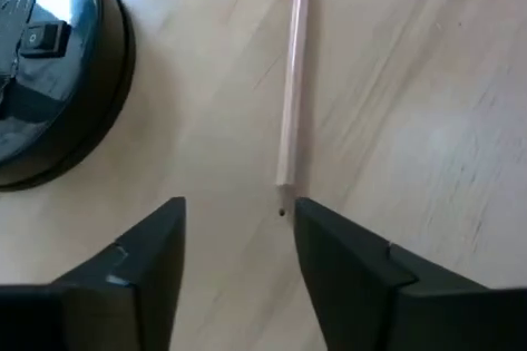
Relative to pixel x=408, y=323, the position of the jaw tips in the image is higher.
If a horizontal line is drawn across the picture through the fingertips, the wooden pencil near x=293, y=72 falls above it.
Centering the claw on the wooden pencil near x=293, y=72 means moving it 2 centimetres to the right and 4 centimetres up.
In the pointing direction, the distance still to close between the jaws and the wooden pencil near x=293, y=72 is 5 centimetres.
